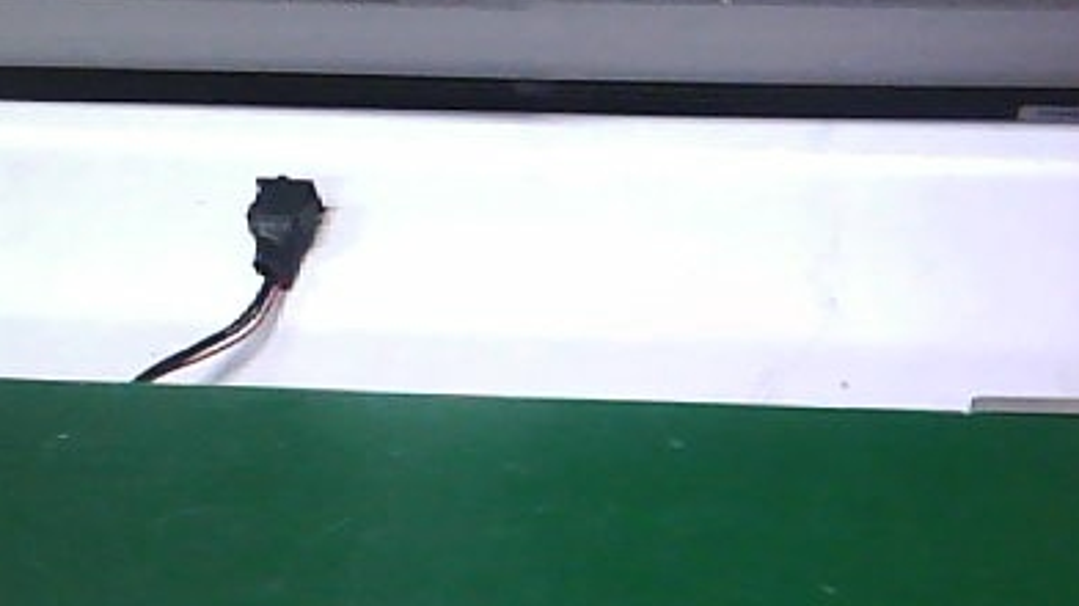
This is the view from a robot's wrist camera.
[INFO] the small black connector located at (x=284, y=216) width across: 2 centimetres
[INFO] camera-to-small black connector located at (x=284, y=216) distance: 47 centimetres
